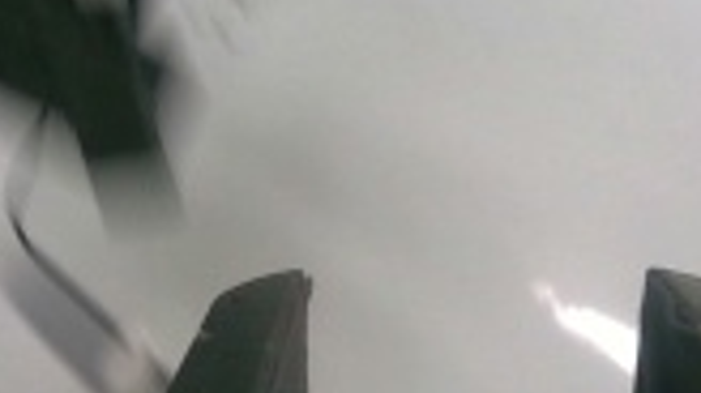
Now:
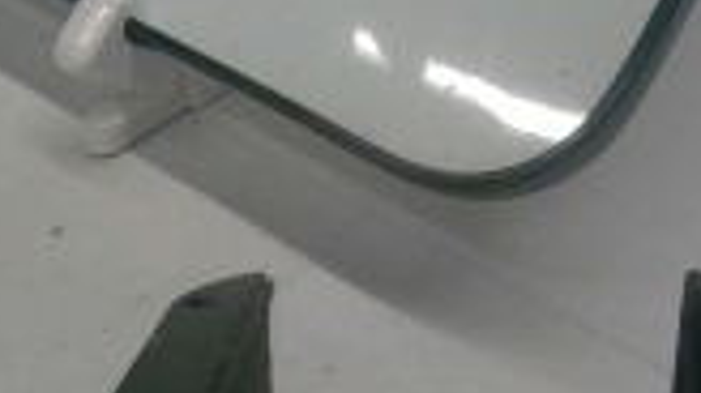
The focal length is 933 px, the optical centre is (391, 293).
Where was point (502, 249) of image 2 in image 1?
out of view
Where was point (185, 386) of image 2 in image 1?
on the gripper
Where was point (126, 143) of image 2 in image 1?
out of view
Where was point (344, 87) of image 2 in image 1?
out of view
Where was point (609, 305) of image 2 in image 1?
out of view
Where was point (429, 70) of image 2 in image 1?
out of view
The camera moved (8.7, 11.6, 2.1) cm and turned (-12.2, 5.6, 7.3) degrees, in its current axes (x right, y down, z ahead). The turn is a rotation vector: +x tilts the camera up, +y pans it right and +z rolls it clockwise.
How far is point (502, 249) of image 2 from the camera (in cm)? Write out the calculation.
Match in image 1: out of view, so can't triangulate
Depth by eye ≈ 20.4 cm
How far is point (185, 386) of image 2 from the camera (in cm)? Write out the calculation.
Match in image 1: it moves with the camera, so can't triangulate
Depth by eye ≈ 7.9 cm
